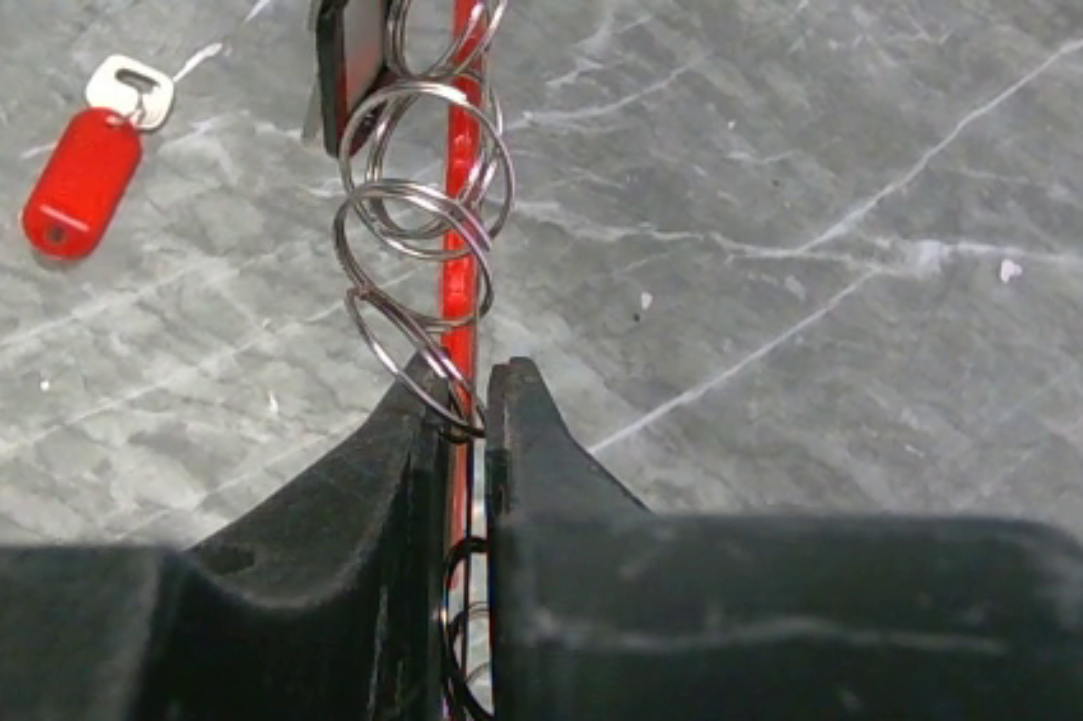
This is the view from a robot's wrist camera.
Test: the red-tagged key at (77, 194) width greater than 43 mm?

No

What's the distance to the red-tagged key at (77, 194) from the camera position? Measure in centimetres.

Close to 29.3 cm.

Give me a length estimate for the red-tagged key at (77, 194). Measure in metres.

I'd say 0.046 m.

